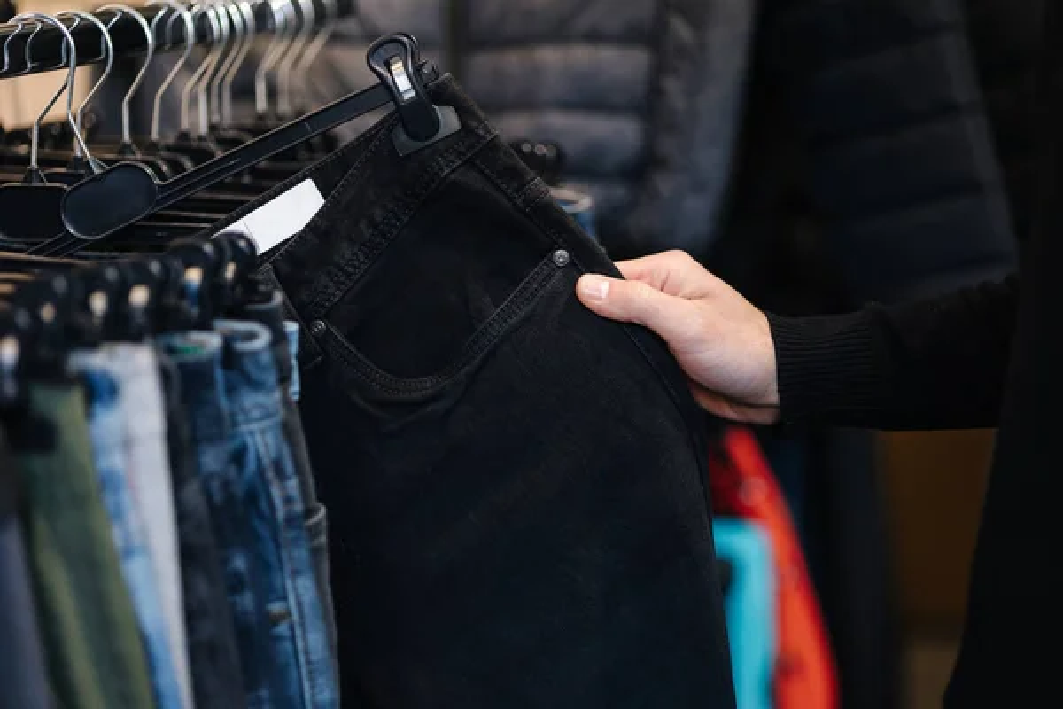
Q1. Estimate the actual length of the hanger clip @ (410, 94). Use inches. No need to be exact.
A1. 3 inches

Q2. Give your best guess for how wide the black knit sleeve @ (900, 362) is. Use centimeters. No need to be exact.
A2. 9 centimeters

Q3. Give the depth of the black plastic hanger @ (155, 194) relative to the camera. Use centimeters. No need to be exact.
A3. 116 centimeters

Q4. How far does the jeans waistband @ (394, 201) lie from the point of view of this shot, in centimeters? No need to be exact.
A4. 120 centimeters

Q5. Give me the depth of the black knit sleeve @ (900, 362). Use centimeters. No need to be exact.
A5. 136 centimeters

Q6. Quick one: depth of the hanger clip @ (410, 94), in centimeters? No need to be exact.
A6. 118 centimeters

